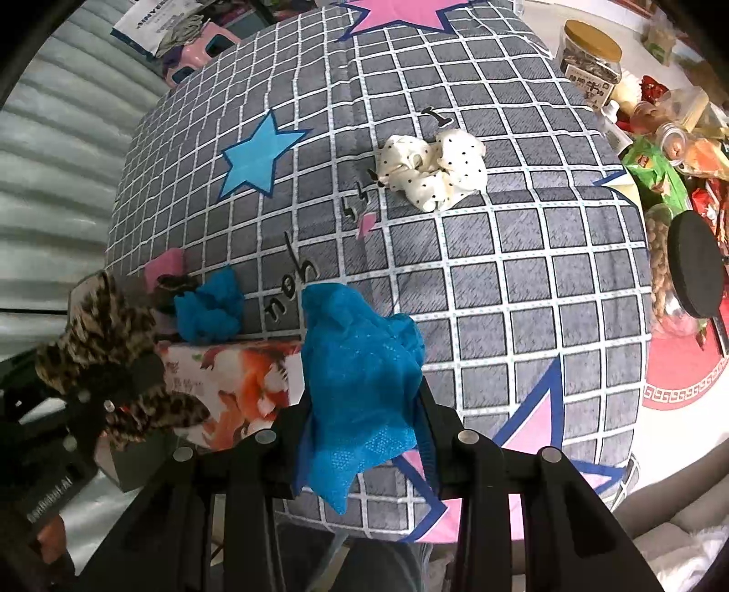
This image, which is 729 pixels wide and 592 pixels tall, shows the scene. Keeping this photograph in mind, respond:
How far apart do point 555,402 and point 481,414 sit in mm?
62

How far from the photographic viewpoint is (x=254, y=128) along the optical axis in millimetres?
273

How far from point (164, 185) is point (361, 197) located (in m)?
0.339

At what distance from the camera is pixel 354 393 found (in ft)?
0.307

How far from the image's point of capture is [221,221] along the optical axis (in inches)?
10.85

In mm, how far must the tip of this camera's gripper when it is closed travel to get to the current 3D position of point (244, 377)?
100

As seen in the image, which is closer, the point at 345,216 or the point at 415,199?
the point at 415,199

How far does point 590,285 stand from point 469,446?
18.7 cm

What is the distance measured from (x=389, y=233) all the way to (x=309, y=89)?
0.730 ft

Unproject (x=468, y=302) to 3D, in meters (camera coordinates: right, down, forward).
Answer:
(0.076, -0.007, 0.202)

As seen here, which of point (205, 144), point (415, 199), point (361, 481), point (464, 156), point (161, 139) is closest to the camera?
point (464, 156)

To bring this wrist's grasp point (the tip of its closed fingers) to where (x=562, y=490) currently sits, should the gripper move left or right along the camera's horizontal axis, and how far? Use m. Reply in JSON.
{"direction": "right", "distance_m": 0.050}

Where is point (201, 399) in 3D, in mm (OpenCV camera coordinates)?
(-134, 71, 191)

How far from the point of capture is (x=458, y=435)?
0.077m

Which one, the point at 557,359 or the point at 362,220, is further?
the point at 362,220

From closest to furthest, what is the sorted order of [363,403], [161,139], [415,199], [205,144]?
[363,403]
[415,199]
[205,144]
[161,139]

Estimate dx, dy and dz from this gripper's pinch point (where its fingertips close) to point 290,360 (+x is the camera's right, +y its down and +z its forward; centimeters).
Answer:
(-5.1, -0.4, 4.9)

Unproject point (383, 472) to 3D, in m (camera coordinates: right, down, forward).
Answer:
(0.014, 0.136, 0.207)

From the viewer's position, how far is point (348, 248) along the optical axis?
23.0 cm

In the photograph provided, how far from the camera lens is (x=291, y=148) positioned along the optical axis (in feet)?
0.833

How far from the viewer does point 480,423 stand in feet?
0.635

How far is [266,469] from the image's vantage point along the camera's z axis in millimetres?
67

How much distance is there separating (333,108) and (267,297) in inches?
8.28

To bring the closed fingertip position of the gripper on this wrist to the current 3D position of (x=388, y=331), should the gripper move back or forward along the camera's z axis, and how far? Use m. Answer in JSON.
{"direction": "back", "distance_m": 0.026}

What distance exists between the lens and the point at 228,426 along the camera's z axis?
0.600 feet

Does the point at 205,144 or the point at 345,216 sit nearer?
the point at 345,216

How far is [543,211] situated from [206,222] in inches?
13.69
